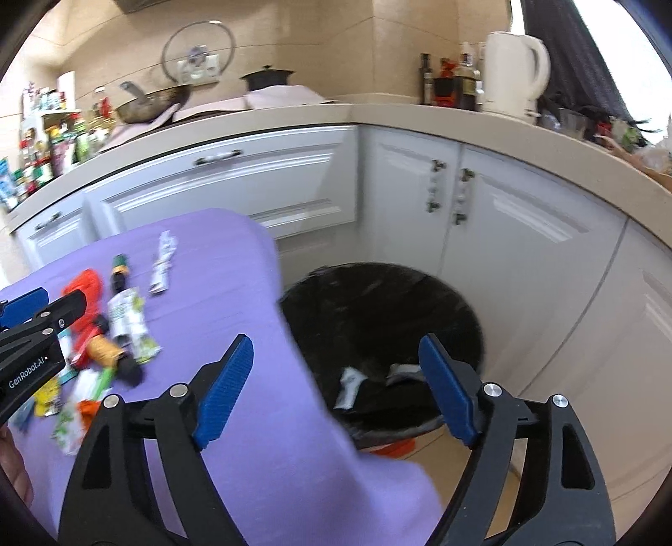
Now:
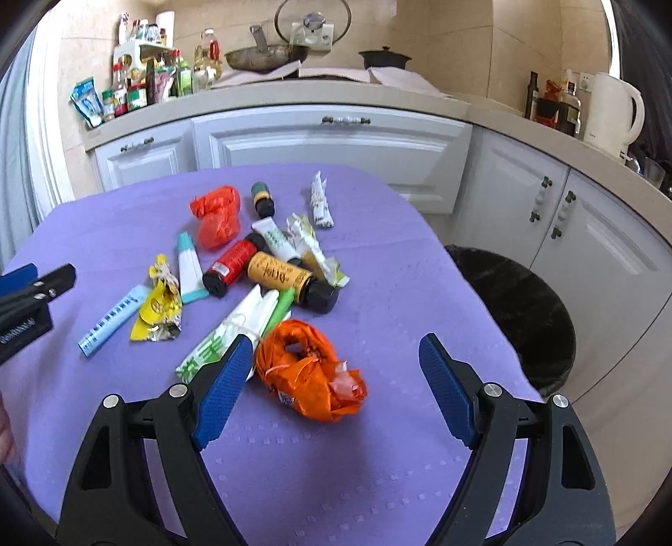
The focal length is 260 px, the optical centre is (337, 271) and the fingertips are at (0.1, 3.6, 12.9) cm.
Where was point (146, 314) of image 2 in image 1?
[40, 396]
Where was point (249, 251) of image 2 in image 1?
[95, 334]
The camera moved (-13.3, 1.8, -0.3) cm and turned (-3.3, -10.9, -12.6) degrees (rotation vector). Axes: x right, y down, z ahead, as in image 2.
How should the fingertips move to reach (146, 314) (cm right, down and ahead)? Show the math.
Match in image 1: (40, 396)
Lens distortion: too large to triangulate
Estimated depth ≈ 14.5 cm
Right of the camera ≈ -13.5 cm
Down from the camera ≈ 3.1 cm
Offset = (right, down, depth) - fingertips = (-13.5, 3.1, 14.5) - (0.1, 3.6, 12.9) = (-13.6, -0.5, 1.6) cm
Would the fingertips close on that exact spot? no
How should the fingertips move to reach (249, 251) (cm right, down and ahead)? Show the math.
Match in image 1: (95, 334)
Lens distortion: too large to triangulate
Estimated depth ≈ 20.7 cm
Right of the camera ≈ -7.3 cm
Down from the camera ≈ -1.6 cm
Offset = (right, down, depth) - fingertips = (-7.3, -1.6, 20.7) - (0.1, 3.6, 12.9) = (-7.4, -5.2, 7.8) cm
Would the fingertips close on that exact spot? no
